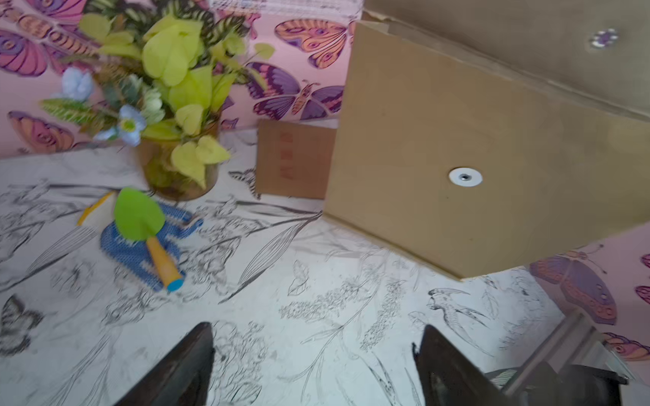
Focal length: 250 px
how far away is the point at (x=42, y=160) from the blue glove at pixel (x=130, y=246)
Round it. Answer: Roughly 25 centimeters in a straight line.
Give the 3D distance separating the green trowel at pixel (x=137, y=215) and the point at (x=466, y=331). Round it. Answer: I get 67 centimeters.
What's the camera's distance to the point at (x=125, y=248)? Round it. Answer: The point at (x=125, y=248) sits about 42 centimeters away.
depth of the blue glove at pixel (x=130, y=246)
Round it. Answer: It's about 42 centimeters away.
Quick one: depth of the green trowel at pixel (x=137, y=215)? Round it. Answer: The camera is 45 centimeters from the green trowel at pixel (x=137, y=215).
